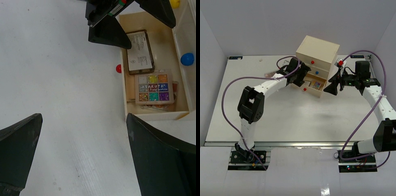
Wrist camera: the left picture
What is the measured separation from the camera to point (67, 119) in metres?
0.371

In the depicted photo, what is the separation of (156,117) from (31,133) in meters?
0.247

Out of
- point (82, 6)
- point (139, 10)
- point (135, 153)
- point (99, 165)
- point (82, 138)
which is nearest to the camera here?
point (135, 153)

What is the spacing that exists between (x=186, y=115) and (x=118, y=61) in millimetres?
195

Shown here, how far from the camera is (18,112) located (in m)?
0.397

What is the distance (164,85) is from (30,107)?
315mm

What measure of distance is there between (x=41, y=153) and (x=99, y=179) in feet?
0.470

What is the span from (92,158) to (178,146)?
0.934ft

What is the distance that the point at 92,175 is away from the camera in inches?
12.84

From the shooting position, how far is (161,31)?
1.300 ft

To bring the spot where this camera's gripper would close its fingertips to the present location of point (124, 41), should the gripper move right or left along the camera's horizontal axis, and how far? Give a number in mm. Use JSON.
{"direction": "right", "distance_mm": 59}

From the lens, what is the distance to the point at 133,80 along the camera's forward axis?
357 millimetres

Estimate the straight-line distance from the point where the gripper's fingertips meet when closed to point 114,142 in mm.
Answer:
211

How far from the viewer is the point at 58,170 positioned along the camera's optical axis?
33.9cm

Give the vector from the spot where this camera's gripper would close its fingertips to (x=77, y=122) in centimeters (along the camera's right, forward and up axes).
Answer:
(-3.4, 21.7, -3.7)

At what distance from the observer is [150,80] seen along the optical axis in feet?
1.091

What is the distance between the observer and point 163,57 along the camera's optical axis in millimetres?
376

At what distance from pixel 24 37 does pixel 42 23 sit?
6.8 centimetres

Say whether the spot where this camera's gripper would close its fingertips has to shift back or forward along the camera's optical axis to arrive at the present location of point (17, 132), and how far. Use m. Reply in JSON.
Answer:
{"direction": "back", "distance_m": 0.050}

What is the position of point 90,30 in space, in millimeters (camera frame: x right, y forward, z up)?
(-12, 271, 114)

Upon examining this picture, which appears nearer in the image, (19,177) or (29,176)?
(19,177)

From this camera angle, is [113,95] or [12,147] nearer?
[12,147]

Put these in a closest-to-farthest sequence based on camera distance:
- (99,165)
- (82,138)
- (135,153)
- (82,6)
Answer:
(135,153) → (99,165) → (82,138) → (82,6)

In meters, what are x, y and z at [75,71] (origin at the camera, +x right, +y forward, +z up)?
(-0.057, 0.407, 0.068)

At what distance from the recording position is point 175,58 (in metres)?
0.370

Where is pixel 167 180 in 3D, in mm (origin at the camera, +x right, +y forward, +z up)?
(32, 74, -38)

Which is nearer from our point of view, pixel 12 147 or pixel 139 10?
pixel 12 147
